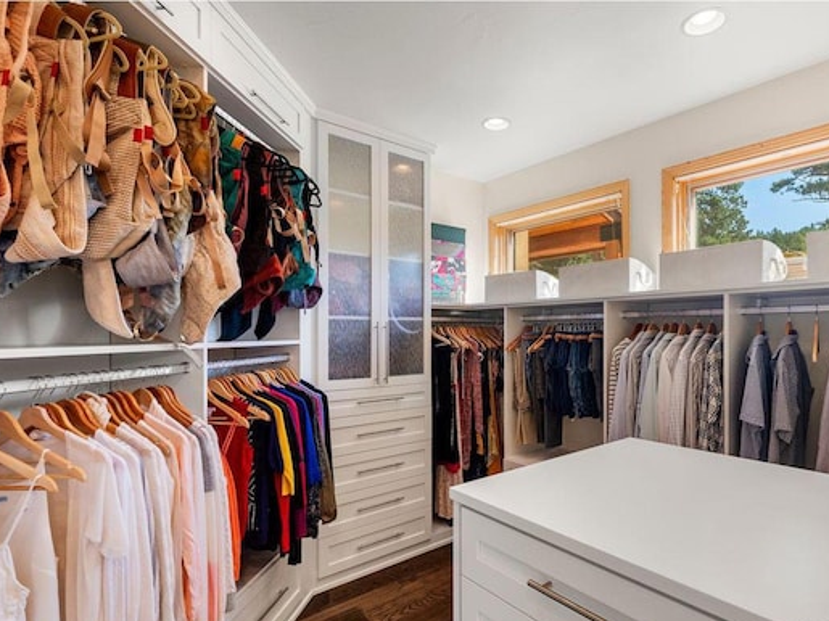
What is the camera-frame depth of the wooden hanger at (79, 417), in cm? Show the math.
Edge pixels: (68, 398), (92, 436)
Physical size across the view ≈ 11.1 cm
Apparent size = √((92 − 68)² + (436 − 398)²) = 45 px
Focal length ≈ 450 px
Depth = focal length × physical size ÷ apparent size = 450 × 11.1 ÷ 45 = 111.0 cm
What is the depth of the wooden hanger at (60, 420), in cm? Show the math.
Edge pixels: (56, 402), (84, 437)
Physical size across the view ≈ 10.7 cm
Apparent size = √((84 − 56)² + (437 − 402)²) = 45 px
Depth = focal length × physical size ÷ apparent size = 450 × 10.7 ÷ 45 = 107.0 cm
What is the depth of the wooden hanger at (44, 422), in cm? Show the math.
Edge pixels: (28, 406), (59, 439)
Physical size across the view ≈ 10.3 cm
Apparent size = √((59 − 28)² + (439 − 406)²) = 45 px
Depth = focal length × physical size ÷ apparent size = 450 × 10.3 ÷ 45 = 103.0 cm
